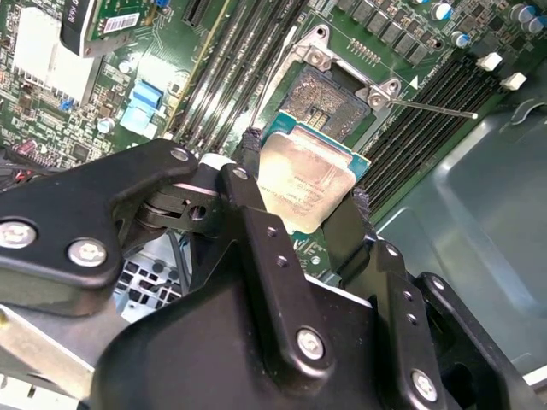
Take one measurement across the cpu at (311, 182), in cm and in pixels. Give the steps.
Actual span ≈ 4.3 cm
Opposite edges: (261, 145), (339, 203)
Span in pixels = √((339 - 261)² + (203 - 145)²) = 97 px
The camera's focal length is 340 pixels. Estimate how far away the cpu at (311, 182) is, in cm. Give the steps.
Distance from the camera = focal length · actual span / span in pixels = 340 · 4.3 / 97 = 15.1 cm
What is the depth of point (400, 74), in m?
0.207
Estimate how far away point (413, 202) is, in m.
0.244
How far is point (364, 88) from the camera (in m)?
0.210
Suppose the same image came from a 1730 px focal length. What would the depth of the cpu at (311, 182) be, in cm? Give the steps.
Distance from the camera = focal length · actual span / span in pixels = 1730 · 4.3 / 97 = 76.7 cm
